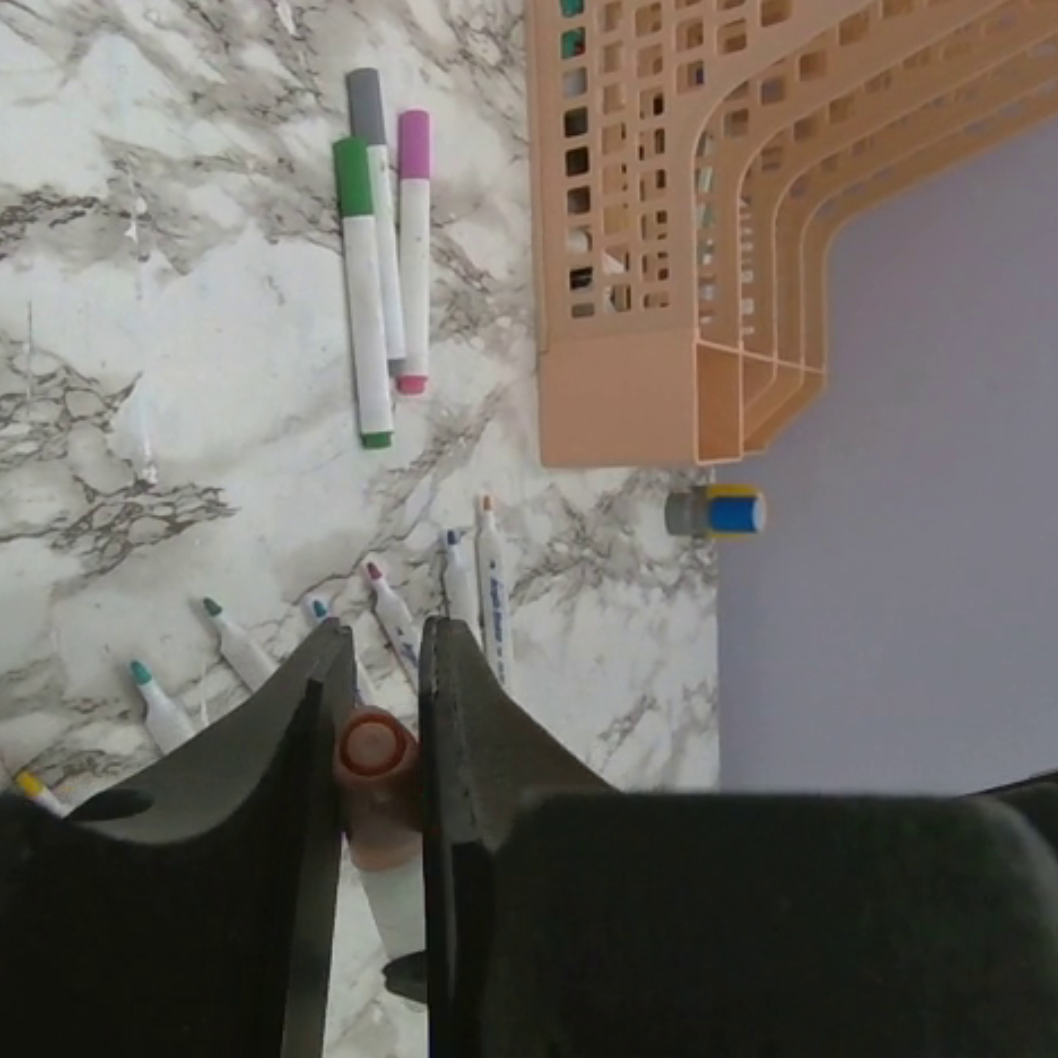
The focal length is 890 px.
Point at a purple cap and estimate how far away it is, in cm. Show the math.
Position in the image: (414, 129)
Opposite edges: (414, 111), (414, 177)
Span in the image = 177 − 111 = 66 px
Physical span ≈ 2.8 cm
Depth = focal length × physical span ÷ span in the image = 890 × 2.8 ÷ 66 = 37.8 cm
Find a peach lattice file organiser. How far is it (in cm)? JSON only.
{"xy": [701, 107], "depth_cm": 43.1}
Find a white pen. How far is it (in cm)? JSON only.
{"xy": [389, 606], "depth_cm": 37.3}
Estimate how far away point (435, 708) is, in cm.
10.2
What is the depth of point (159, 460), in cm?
28.4
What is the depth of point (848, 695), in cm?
74.4
